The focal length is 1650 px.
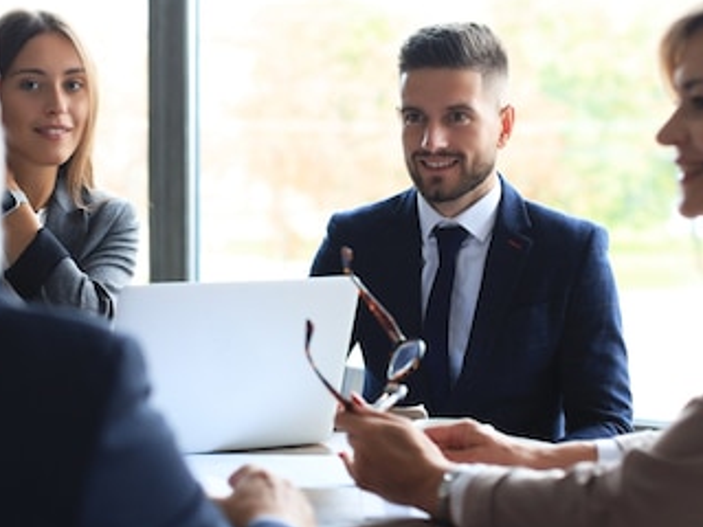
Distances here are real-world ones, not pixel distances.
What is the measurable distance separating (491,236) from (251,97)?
4.17ft

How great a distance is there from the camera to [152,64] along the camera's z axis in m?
4.15

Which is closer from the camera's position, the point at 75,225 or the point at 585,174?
the point at 75,225

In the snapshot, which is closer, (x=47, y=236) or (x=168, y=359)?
(x=168, y=359)

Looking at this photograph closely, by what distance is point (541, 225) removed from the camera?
2962 millimetres

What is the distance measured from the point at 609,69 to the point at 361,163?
65cm

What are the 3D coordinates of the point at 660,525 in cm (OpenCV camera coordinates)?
(33, 28, 177)

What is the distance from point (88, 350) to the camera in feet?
3.82

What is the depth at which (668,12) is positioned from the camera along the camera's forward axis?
357 centimetres

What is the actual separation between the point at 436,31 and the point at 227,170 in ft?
3.86

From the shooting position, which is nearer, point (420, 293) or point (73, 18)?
point (420, 293)

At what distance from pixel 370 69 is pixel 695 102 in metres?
1.99

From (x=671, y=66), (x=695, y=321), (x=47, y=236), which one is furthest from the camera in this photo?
(x=695, y=321)

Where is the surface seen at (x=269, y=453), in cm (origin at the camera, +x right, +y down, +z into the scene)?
(-12, 27, 236)

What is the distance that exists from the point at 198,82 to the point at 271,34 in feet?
0.82

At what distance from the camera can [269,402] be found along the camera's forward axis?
2.34 meters

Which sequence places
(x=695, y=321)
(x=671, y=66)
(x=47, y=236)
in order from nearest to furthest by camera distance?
(x=671, y=66) → (x=47, y=236) → (x=695, y=321)

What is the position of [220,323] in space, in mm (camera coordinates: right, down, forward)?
(-179, 83, 2259)

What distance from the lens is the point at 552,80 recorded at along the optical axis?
3716 millimetres

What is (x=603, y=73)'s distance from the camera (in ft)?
12.0

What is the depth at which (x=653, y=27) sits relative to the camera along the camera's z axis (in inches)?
142

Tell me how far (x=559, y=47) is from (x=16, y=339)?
270cm

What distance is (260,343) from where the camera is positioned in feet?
7.54
